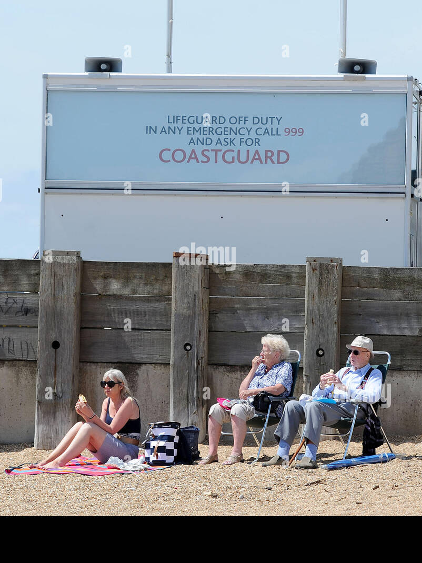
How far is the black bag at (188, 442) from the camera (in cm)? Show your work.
Endpoints: (188, 426), (188, 464)
Physical span ≈ 31.4 cm
Span in pixels = 464 - 426 = 38 px
Focal length ≈ 1640 px
Depth = focal length * physical span / span in pixels = 1640 * 31.4 / 38 = 1355.2 cm
